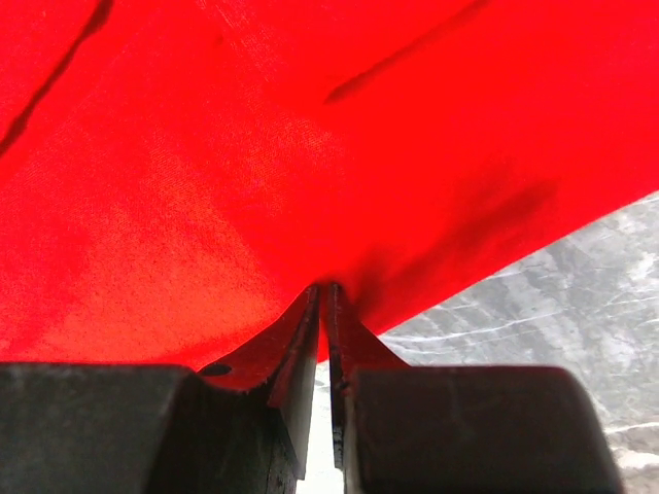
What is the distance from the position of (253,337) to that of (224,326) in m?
0.069

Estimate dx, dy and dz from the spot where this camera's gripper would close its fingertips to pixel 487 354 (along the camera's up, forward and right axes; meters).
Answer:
(-0.025, 0.011, 0.065)

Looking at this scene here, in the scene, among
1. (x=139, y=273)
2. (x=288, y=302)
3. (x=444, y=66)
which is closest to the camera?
(x=444, y=66)

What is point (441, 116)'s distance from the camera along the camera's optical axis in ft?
0.364

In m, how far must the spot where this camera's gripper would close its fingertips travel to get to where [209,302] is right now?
0.044

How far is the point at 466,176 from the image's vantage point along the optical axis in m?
0.118

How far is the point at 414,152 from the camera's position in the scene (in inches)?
4.59

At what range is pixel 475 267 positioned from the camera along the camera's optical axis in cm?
13.4

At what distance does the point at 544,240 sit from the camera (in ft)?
0.420

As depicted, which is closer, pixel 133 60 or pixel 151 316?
pixel 133 60

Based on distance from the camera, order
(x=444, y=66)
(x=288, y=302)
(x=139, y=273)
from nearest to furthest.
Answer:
(x=444, y=66) < (x=288, y=302) < (x=139, y=273)

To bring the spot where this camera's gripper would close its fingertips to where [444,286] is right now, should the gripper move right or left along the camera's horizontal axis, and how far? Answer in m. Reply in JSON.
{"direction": "right", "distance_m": 0.042}

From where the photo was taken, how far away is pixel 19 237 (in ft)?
0.468

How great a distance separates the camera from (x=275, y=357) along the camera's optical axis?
0.086 m

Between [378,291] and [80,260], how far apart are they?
4.31 inches

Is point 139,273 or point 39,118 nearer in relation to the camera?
point 39,118

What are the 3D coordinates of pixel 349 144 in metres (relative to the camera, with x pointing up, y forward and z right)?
(0.029, 0.117, 0.003)

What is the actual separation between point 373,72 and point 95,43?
76 mm

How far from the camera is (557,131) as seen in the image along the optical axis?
11.0 centimetres

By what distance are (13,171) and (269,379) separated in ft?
0.384

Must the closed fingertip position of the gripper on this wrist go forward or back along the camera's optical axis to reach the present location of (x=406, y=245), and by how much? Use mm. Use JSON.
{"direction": "back", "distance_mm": 19}

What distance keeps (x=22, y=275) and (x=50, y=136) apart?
6.2 centimetres

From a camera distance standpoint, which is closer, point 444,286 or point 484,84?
point 484,84

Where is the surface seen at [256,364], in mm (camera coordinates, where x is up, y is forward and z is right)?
(-23, 79, -16)

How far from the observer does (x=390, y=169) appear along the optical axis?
119mm

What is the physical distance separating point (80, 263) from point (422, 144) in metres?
0.129

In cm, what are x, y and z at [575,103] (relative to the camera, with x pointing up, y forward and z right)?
(3.7, 10.6, 6.3)
